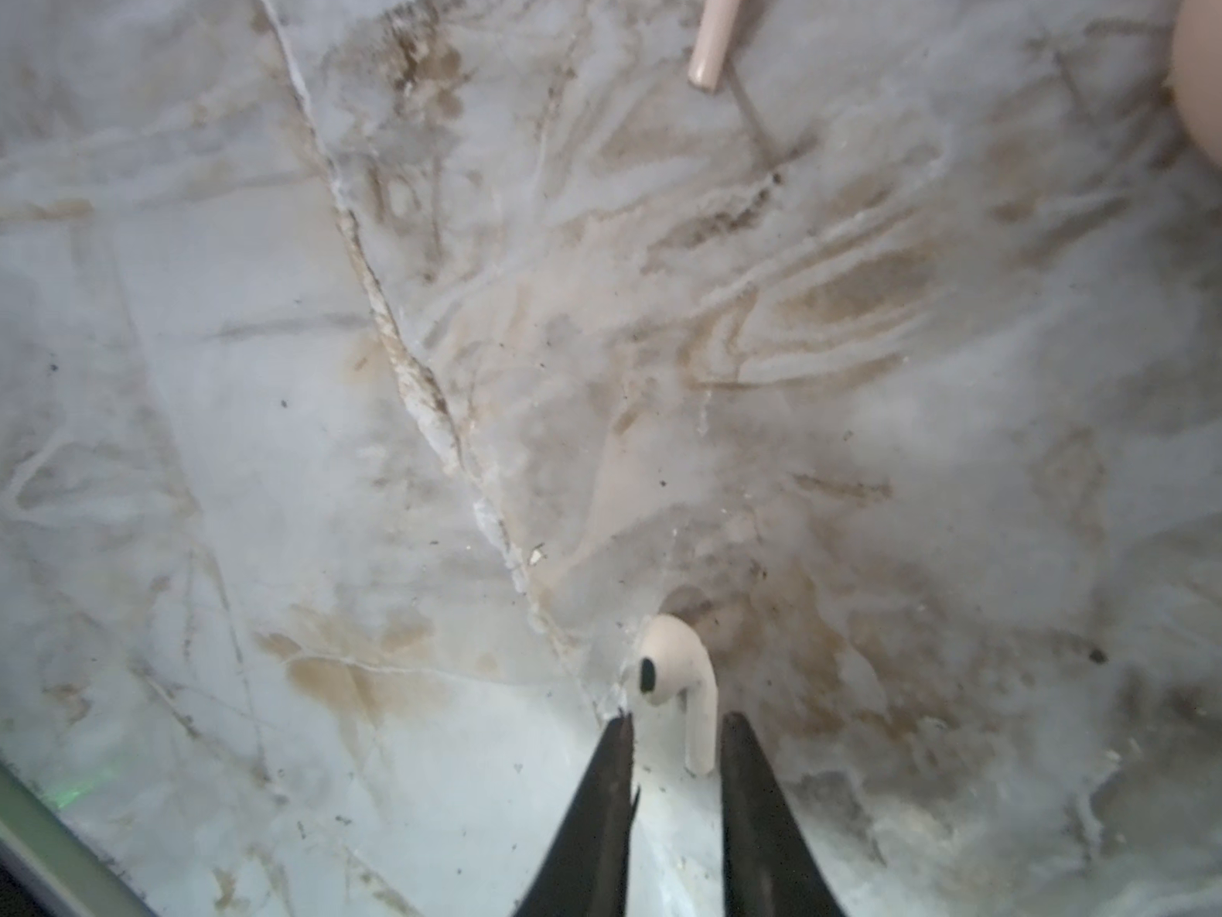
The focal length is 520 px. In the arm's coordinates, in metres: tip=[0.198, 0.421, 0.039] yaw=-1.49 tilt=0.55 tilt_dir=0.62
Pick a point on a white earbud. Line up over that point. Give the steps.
White earbud: at (676, 667)
Spot straight below the gripper: (698, 697)
Offset right in the image ≈ -0.005 m
Offset up in the image ≈ 0.006 m
Image right, in the arm's axes = (cos(yaw), sin(yaw)) = (cos(-1.49), sin(-1.49)) = (0.081, -0.997)
Image up, in the arm's axes = (-sin(yaw), cos(yaw)) = (0.997, 0.081)
Move = offset right × image right + offset up × image up = -0.005 × (0.081, -0.997) + 0.006 × (0.997, 0.081) = (0.006, 0.005) m
Goal = tip + move = (0.198, 0.421) + (0.006, 0.005) = (0.204, 0.426) m
Distance to move = √(0.006² + 0.005²) = 0.008 m
Already lined up (within 0.02 m)? 0.008 < 0.02, so yes
